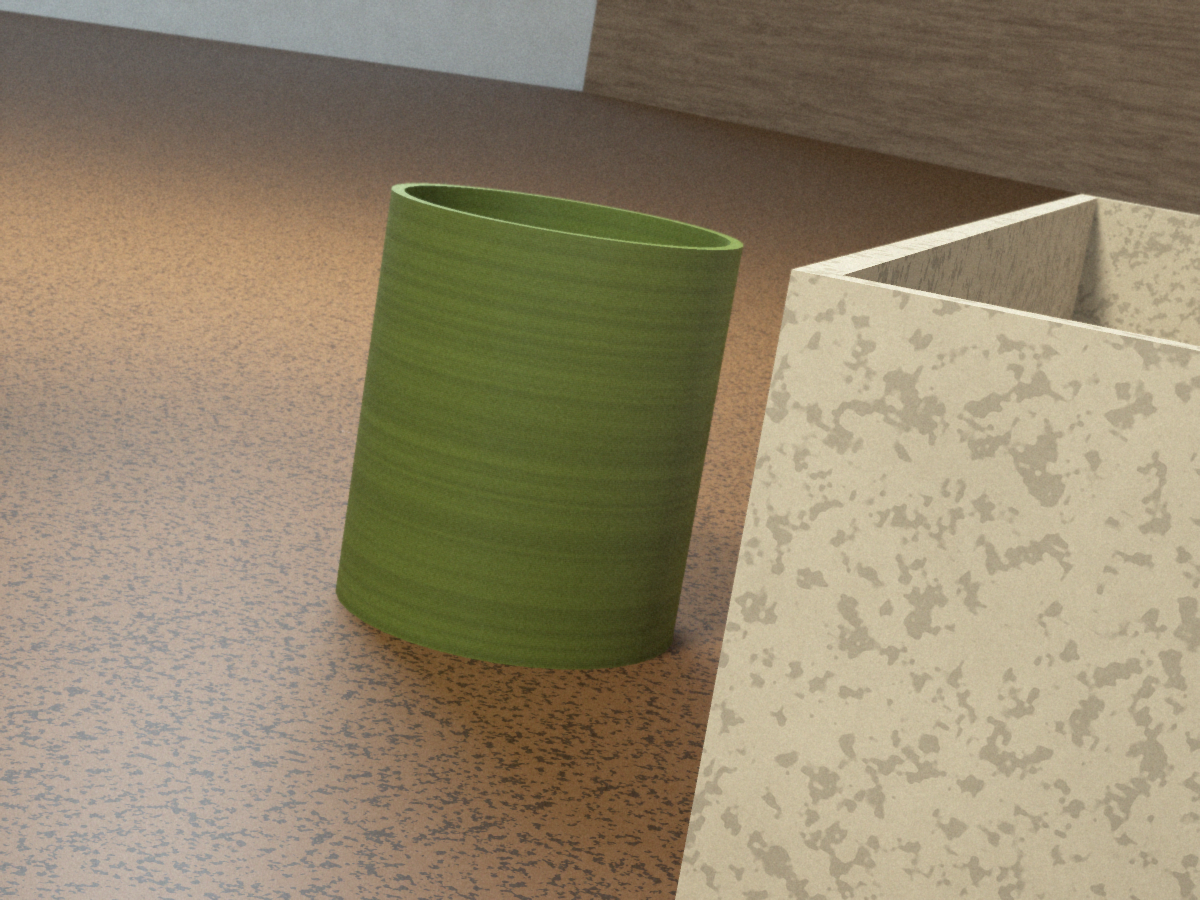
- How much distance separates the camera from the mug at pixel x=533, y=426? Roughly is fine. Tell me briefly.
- It's about 44cm away.
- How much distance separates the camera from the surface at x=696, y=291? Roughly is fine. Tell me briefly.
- It's about 44cm away.
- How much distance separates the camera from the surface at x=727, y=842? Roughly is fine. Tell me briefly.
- It's about 25cm away.
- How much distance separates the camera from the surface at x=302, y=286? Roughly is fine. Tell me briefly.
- It's about 95cm away.
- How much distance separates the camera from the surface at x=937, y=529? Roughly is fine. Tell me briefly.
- It's about 24cm away.
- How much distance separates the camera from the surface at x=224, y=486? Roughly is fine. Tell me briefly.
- It's about 56cm away.
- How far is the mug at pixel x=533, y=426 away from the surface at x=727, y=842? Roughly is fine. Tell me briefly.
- Just about 20cm.
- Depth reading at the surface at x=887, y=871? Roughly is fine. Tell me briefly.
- 24cm or so.
